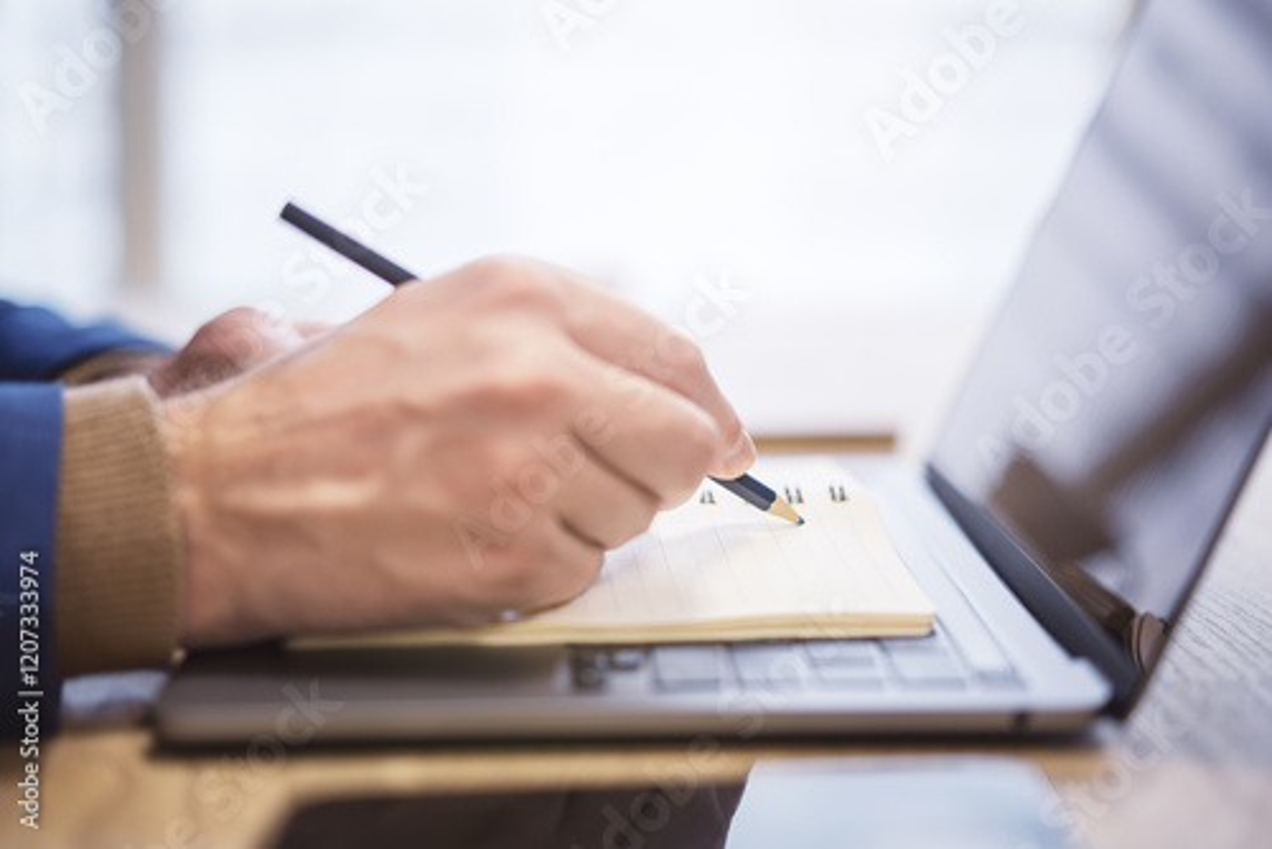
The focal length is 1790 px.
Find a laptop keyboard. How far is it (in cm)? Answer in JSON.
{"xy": [802, 667], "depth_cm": 45.3}
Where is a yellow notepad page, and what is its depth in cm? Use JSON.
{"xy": [731, 575], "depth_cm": 49.2}
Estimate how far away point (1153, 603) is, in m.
0.48
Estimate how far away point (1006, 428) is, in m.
0.60
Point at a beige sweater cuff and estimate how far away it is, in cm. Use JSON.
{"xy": [115, 535], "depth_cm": 44.1}
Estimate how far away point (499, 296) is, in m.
0.47
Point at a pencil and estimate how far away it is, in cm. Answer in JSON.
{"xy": [403, 275], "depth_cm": 53.6}
